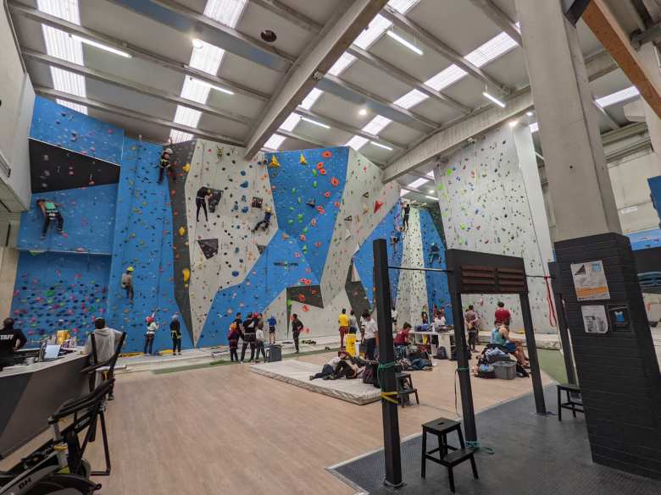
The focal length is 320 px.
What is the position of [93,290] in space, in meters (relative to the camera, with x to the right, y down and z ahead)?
(-7.15, 1.30, 9.60)

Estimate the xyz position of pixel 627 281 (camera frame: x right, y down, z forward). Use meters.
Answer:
(2.69, 0.31, 2.88)

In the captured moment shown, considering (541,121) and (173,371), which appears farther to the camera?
(173,371)

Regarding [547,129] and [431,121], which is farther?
[431,121]

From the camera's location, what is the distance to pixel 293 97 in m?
9.11

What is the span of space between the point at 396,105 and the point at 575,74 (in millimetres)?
8766

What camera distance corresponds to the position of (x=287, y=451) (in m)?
3.40

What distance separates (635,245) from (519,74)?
6.18 metres

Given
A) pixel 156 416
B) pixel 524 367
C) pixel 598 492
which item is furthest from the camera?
pixel 524 367

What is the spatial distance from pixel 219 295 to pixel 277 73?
7297 mm

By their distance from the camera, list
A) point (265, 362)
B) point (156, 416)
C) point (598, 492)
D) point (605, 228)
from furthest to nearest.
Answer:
point (265, 362) → point (156, 416) → point (605, 228) → point (598, 492)

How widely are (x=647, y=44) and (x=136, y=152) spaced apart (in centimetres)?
1376

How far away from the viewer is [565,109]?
3.28 metres

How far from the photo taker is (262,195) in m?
12.3

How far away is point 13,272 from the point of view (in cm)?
858

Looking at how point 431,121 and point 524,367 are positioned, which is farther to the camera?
point 431,121

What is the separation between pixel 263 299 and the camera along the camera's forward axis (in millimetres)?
11719

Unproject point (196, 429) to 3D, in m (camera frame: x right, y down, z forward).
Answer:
(-1.71, 2.32, 4.05)

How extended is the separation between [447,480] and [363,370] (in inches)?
156

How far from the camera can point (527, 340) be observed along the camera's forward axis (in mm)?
4395

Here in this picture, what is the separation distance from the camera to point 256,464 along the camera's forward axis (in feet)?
10.2

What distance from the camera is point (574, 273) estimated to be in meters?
3.16

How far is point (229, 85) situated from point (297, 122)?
3149mm
